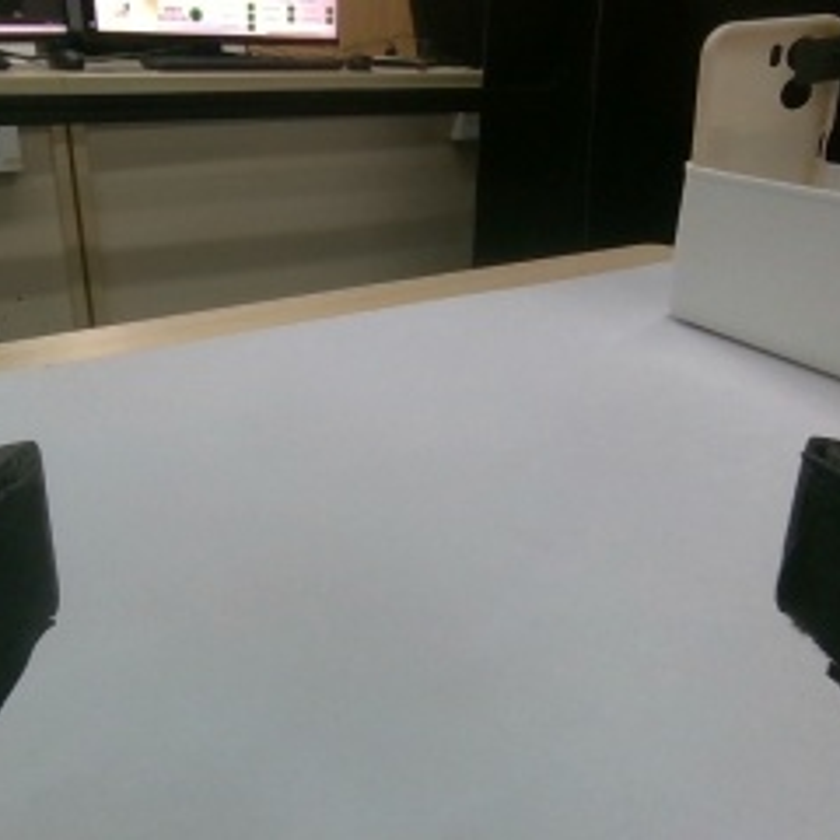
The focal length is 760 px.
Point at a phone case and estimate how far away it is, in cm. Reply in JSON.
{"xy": [764, 113], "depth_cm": 44.2}
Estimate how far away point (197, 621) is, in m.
0.233
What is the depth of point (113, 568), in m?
0.254
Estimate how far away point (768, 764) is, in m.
0.193
